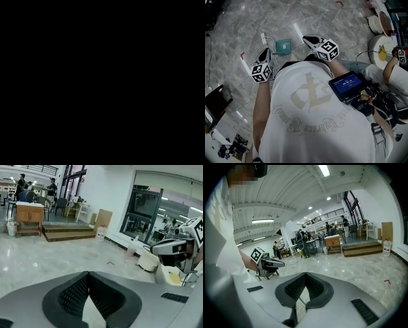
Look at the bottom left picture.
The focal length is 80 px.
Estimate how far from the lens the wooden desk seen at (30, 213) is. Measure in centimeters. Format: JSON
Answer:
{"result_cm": 119.6}
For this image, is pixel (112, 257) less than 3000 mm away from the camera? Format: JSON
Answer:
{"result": true}
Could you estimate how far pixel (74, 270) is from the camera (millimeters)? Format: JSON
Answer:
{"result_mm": 1226}
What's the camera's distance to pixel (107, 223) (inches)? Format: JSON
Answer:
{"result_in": 111.5}
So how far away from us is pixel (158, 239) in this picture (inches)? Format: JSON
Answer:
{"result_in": 91.2}
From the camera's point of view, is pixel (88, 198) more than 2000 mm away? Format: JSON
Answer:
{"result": true}
